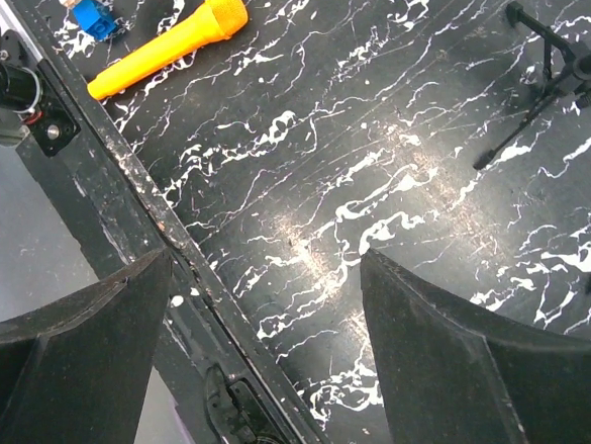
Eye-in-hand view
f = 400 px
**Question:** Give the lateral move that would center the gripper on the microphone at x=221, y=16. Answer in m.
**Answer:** Left: 0.052 meters.

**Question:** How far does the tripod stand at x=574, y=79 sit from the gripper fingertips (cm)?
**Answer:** 31.8 centimeters.

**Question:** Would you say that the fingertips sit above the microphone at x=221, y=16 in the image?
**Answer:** No.

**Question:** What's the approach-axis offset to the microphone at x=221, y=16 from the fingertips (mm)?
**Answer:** 374 millimeters.

